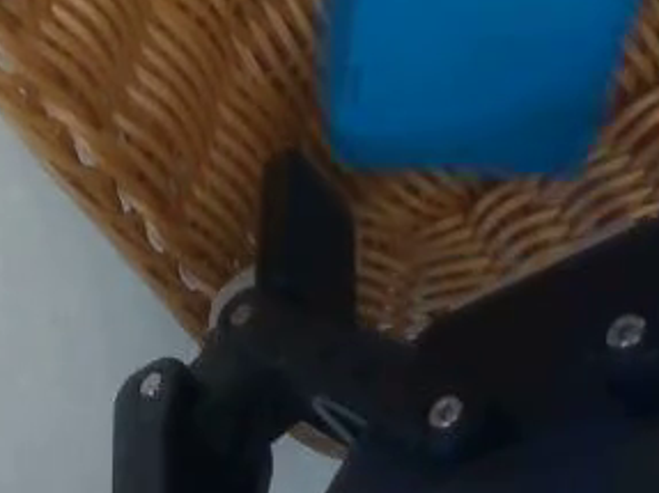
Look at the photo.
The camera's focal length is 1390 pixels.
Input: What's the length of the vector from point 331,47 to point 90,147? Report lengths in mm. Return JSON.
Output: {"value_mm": 51}
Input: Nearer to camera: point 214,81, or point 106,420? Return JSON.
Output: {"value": "point 214,81"}
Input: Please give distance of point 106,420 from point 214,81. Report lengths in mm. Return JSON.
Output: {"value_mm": 124}
